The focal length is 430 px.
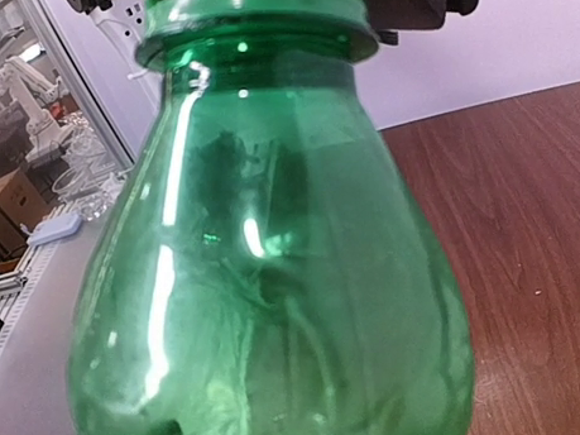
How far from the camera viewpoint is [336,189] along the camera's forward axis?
2.19 inches

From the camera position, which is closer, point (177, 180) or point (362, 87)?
point (177, 180)

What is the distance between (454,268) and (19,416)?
1.873 feet

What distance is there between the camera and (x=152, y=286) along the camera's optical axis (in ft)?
0.173

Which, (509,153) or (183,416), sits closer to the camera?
(183,416)

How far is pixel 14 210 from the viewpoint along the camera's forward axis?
2.311 m

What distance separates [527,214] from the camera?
1.379 ft

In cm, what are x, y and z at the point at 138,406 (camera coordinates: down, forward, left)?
(2.5, 5.0, 2.0)

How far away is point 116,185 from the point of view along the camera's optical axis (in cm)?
80.7

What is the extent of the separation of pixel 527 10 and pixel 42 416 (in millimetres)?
905

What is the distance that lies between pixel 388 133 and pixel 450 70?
0.482 feet

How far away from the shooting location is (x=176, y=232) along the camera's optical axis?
5.4 cm

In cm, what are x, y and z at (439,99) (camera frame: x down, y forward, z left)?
(-19.2, 65.2, -24.3)

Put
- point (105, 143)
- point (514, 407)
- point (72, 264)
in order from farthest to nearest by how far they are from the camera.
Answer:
1. point (105, 143)
2. point (72, 264)
3. point (514, 407)

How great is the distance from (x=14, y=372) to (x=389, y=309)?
26.53 inches

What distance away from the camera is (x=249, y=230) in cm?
5.3

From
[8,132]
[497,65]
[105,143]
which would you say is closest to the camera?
[497,65]

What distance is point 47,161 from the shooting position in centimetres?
124.3

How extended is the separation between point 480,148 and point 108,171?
71.5 cm

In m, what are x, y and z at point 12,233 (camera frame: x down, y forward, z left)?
(0.094, 2.208, 1.672)

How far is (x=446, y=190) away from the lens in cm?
50.0

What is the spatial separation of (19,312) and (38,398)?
0.236 meters

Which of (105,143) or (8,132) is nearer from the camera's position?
(105,143)
